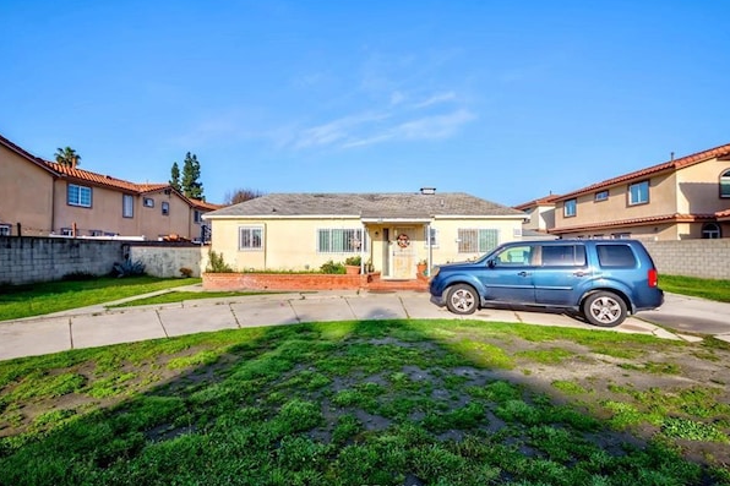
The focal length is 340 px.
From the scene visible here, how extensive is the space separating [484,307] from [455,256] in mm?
7208

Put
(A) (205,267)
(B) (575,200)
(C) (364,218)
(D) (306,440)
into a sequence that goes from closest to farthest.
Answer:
1. (D) (306,440)
2. (C) (364,218)
3. (A) (205,267)
4. (B) (575,200)

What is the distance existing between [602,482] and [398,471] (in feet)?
4.72

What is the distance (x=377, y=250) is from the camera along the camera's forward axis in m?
16.5

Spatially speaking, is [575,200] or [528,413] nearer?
[528,413]

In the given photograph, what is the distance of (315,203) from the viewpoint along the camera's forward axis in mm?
18205

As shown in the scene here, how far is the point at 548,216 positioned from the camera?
32.6 m

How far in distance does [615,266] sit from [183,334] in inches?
375

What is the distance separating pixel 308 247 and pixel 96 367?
11491 millimetres

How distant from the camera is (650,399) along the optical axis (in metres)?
3.81

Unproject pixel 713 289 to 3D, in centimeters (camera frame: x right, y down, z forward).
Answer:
(1332, 178, 1278)

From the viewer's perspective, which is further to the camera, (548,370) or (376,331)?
(376,331)

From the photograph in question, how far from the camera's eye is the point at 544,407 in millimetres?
3598

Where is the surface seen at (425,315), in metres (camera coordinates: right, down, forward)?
(1.57, 1.87, 8.69)

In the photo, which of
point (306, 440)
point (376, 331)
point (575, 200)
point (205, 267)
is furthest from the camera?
point (575, 200)

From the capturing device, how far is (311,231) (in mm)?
16426

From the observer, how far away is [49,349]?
6094 millimetres

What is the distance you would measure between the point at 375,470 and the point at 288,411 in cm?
127

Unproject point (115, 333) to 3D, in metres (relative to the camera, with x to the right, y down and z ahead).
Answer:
(-5.25, 1.91, 7.15)

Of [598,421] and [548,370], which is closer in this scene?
[598,421]

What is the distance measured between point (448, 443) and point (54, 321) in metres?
9.62

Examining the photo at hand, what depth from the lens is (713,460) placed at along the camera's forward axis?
107 inches

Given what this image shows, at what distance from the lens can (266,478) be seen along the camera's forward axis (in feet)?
8.17
